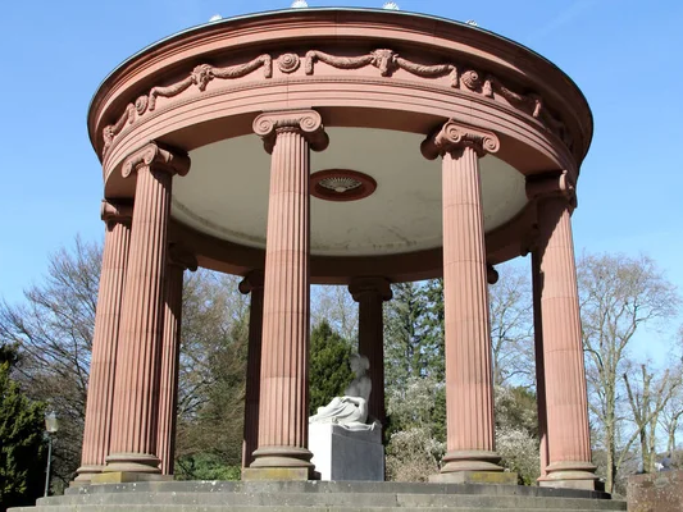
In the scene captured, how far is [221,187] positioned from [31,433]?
11286mm

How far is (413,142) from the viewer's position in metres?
21.8

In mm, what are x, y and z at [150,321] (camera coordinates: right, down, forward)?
(-4437, 1534, 18042)

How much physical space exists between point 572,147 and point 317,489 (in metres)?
13.3

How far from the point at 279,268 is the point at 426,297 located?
1613 inches

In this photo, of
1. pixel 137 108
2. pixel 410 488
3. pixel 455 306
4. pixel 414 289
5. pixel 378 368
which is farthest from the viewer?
pixel 414 289

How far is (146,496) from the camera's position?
48.5ft

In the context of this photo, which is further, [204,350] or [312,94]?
[204,350]

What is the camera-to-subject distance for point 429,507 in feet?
45.9

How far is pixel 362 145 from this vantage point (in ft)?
73.0

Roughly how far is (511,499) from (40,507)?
33.4ft

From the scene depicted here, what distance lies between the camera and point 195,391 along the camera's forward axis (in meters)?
45.1

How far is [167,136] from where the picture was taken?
19.2 m

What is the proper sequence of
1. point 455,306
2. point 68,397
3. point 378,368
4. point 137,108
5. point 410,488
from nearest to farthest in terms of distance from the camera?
point 410,488, point 455,306, point 137,108, point 378,368, point 68,397

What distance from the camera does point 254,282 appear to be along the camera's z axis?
2772cm

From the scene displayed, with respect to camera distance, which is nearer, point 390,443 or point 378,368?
point 378,368

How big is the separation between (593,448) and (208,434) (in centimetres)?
2588

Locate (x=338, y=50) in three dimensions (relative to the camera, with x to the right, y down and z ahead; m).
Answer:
(-0.06, -4.84, 18.24)

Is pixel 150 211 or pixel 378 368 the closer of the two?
pixel 150 211

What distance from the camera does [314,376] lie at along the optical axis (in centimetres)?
3845

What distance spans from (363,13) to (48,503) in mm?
13267

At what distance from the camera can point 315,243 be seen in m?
29.0

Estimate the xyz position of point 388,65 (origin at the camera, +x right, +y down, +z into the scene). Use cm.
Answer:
(111, -443, 1806)
